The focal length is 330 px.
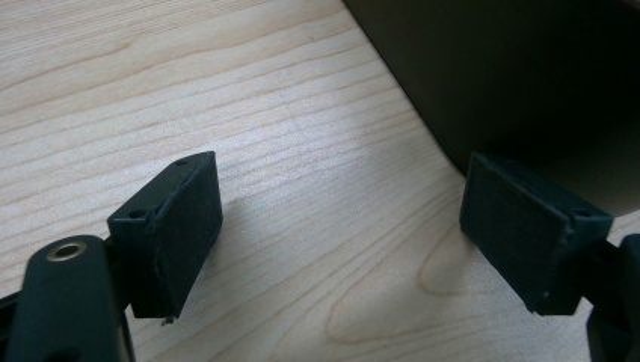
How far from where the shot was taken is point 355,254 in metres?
0.097

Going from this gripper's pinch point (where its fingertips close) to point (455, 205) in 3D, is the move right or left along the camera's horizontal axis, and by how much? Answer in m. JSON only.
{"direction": "right", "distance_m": 0.038}

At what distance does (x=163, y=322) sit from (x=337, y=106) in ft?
0.283

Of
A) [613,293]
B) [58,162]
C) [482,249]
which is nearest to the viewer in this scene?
[613,293]

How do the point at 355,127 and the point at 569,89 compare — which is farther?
the point at 355,127

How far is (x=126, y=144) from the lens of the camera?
11.2cm

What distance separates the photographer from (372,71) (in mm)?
126

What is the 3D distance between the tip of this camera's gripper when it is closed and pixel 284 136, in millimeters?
21

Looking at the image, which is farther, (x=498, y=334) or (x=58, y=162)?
(x=58, y=162)

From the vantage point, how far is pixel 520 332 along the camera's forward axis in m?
0.088

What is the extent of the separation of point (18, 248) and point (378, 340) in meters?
0.107

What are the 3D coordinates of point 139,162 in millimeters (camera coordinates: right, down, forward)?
(-60, -6, 109)

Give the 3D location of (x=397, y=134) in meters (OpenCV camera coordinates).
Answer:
(0.027, -0.016, 0.114)

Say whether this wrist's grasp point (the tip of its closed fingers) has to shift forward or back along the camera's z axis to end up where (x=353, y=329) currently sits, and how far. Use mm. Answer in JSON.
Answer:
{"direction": "back", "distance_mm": 20}

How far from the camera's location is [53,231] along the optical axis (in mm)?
98

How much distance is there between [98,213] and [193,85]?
0.055m

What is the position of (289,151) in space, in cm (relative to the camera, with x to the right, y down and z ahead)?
(-1.0, -1.0, 11.1)

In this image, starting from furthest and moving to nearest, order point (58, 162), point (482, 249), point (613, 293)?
point (58, 162) > point (482, 249) > point (613, 293)

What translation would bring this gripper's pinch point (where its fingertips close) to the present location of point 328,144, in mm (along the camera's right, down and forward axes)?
(-2, -8, 5)

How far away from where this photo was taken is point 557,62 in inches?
2.48

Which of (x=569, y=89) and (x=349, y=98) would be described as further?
(x=349, y=98)

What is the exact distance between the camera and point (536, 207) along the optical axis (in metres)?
0.064

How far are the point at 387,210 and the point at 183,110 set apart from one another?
8.0 centimetres

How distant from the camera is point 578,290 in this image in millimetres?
62

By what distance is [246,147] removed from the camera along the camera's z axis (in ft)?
0.366
